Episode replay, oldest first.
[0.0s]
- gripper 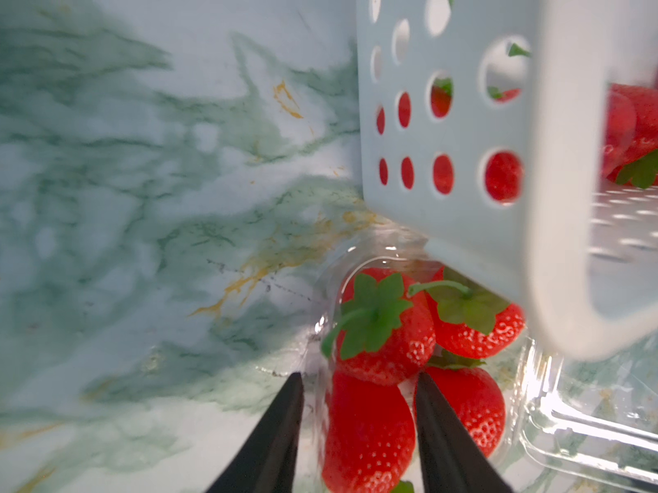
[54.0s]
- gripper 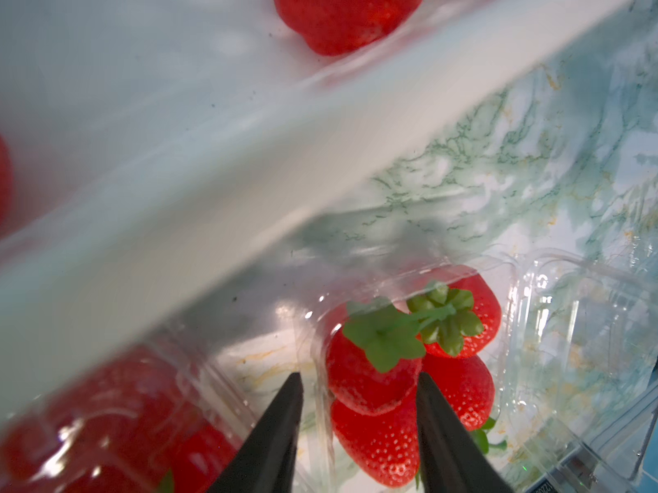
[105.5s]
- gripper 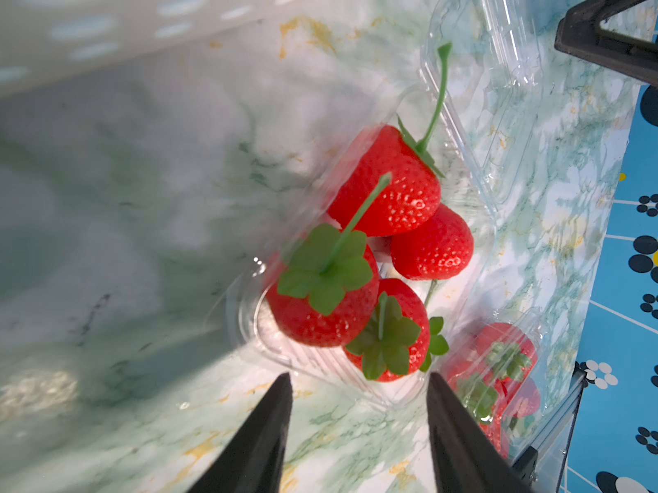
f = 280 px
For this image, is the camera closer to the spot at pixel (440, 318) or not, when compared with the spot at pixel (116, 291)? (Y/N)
N
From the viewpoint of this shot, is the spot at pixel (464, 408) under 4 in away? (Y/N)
Y
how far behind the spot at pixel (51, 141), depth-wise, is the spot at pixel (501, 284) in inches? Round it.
Depth difference is 6 in.
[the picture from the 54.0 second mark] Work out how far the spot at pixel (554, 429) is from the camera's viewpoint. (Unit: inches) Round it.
10 in.
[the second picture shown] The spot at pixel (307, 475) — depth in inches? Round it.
Somewhere near 6 in.
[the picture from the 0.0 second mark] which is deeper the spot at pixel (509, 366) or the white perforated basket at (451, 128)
The spot at pixel (509, 366) is the more distant one.
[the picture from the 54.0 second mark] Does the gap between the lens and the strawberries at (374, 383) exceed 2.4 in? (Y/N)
Y
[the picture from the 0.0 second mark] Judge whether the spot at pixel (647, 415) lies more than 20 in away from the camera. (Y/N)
N
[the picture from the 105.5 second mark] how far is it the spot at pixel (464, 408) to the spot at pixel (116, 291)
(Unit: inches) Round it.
Best guess: 4 in.
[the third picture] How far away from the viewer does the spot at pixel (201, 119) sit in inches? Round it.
Maybe 3 in.
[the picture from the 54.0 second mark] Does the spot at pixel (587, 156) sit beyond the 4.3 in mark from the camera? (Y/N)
Y
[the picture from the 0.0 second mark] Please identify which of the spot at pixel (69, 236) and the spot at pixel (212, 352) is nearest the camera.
The spot at pixel (69, 236) is closest.
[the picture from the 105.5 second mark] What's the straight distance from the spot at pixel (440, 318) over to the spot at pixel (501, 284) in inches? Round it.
approx 4 in
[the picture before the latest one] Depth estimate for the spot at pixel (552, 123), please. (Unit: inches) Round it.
Depth: 6 in.
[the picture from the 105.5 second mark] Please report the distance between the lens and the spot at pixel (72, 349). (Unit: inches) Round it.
Approximately 3 in.
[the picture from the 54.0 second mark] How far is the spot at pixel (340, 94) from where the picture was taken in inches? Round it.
Roughly 4 in from the viewpoint.
